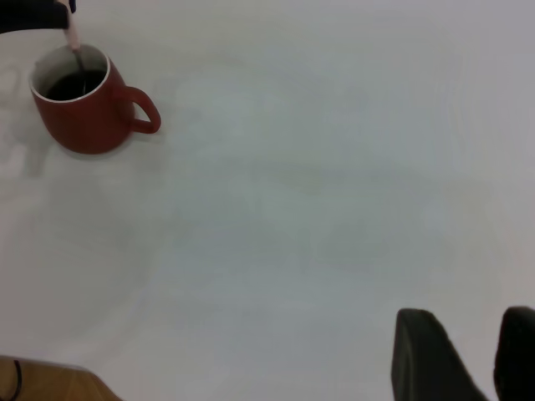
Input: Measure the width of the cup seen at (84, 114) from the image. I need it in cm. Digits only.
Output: 9.4
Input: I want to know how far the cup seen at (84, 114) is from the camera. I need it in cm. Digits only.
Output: 51.7
